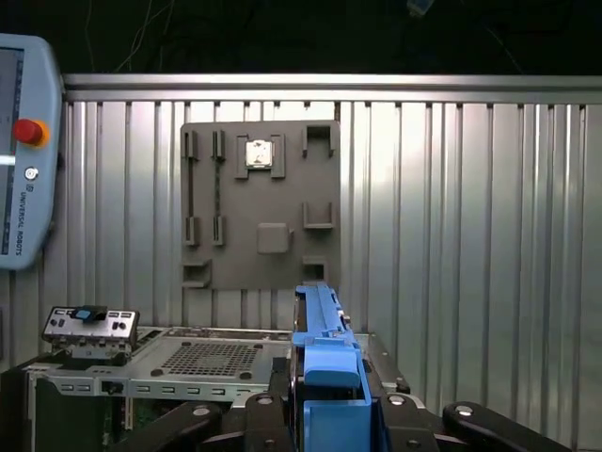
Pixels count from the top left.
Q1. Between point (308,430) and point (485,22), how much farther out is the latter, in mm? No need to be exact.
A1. 1177 mm

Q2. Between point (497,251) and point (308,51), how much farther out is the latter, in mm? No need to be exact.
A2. 816 mm

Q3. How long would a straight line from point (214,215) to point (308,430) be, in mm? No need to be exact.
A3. 387 mm

